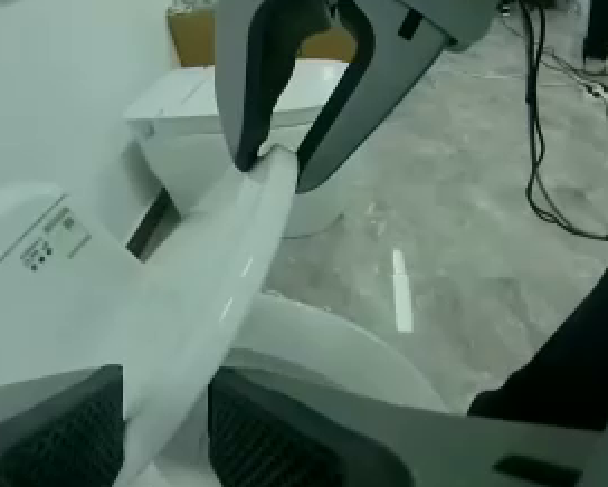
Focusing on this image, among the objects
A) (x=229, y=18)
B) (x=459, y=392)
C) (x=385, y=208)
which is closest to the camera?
(x=229, y=18)

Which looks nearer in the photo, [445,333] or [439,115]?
[445,333]

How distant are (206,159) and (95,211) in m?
0.390

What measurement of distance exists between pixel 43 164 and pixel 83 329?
0.536 metres

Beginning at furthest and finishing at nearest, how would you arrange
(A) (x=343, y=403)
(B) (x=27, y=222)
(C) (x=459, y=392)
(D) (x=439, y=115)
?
(D) (x=439, y=115), (C) (x=459, y=392), (B) (x=27, y=222), (A) (x=343, y=403)

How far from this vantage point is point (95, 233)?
1.485 ft

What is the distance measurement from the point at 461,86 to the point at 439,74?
0.187 meters

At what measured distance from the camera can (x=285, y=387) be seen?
0.090 m

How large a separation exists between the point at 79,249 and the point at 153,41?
1.141 m

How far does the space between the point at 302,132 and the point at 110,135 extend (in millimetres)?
624

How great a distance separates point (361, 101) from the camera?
14.1 cm

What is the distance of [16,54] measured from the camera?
534mm

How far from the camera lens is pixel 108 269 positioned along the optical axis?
47.8cm

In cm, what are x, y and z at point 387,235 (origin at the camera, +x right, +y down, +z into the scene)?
(27.4, -2.4, 117.4)

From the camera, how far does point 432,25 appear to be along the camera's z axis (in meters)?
0.121

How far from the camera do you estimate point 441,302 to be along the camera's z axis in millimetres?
1005

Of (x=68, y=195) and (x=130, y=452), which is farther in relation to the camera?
(x=68, y=195)

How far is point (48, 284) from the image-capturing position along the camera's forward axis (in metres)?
0.380

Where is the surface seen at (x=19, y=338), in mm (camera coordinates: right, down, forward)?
(-358, 141, 333)

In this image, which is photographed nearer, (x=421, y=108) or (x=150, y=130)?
(x=150, y=130)

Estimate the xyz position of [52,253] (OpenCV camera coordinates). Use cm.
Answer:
(-34.7, 2.2, 38.7)

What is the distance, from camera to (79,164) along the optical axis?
80.8 centimetres

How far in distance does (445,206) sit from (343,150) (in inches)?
47.65
